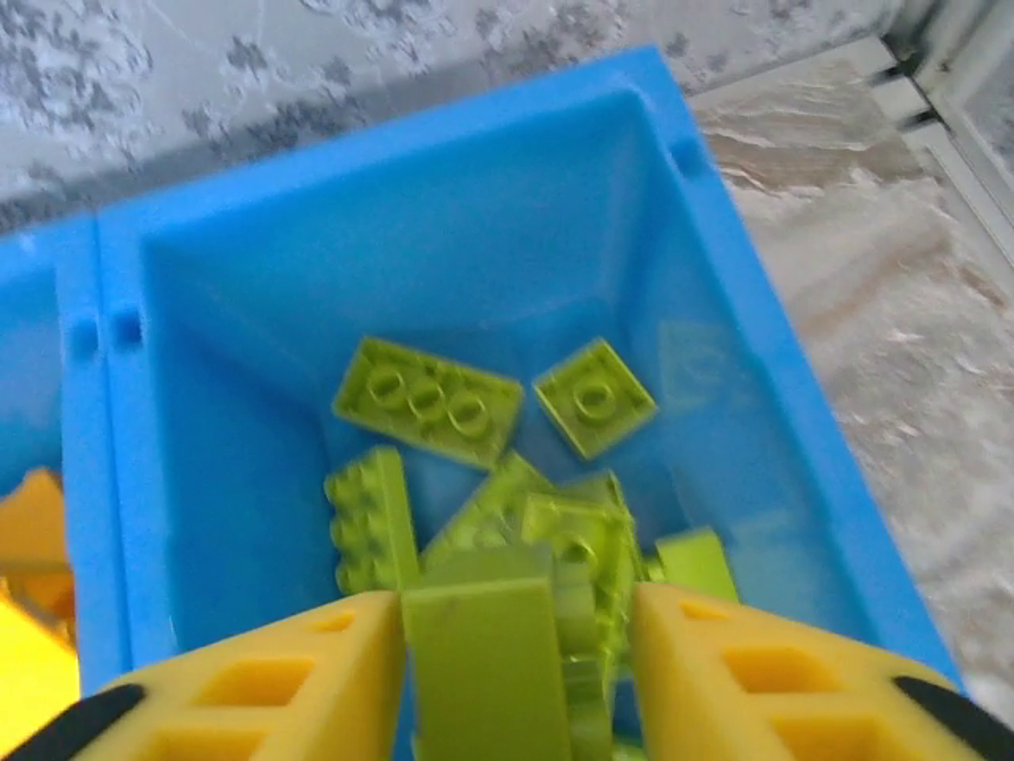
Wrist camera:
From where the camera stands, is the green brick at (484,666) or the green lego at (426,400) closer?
the green brick
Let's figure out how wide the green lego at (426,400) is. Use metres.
0.034 m
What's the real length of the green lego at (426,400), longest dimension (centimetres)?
6.6 cm
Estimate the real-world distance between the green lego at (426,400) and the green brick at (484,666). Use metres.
0.154 m
